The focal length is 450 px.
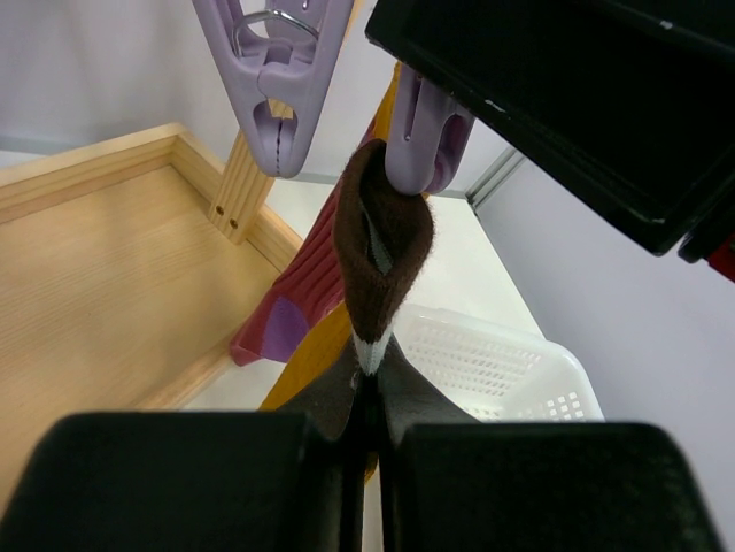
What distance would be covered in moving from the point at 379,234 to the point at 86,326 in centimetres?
35.5

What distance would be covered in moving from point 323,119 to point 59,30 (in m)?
0.285

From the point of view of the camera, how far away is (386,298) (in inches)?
3.69

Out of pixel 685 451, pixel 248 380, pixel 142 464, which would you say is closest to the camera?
pixel 142 464

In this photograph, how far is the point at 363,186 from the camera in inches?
4.72

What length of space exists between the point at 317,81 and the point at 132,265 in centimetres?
39.8

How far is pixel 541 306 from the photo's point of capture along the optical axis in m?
0.772

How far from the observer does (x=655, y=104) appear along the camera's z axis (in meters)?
0.069

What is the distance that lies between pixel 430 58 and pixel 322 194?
1.768 feet

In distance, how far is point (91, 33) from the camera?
0.404 meters

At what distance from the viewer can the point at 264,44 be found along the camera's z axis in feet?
0.281

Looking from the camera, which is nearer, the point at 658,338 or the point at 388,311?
the point at 388,311

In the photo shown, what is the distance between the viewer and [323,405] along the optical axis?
8.4cm

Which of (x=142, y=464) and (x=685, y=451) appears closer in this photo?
(x=142, y=464)

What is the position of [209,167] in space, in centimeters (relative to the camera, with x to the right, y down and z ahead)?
(-17.6, -11.8, 47.9)

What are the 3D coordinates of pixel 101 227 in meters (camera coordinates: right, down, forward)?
(-0.259, -0.048, 0.425)

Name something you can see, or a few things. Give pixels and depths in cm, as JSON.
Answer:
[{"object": "lavender peg", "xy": [427, 127], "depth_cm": 10.7}]

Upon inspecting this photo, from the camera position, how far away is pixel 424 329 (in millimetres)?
440
